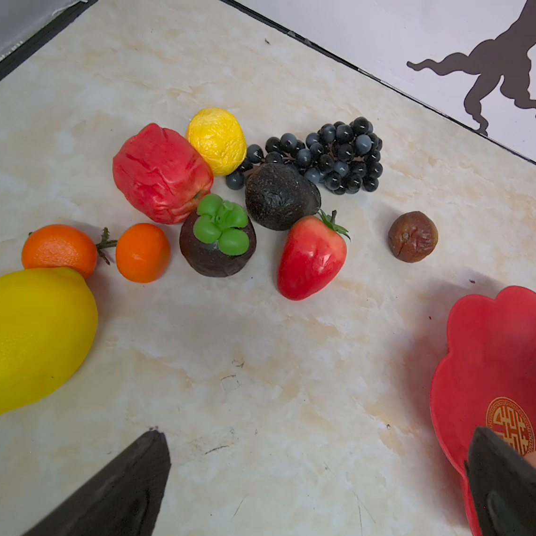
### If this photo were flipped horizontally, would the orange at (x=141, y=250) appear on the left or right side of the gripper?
Right.

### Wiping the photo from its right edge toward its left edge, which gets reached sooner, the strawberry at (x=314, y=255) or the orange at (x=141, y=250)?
The strawberry.

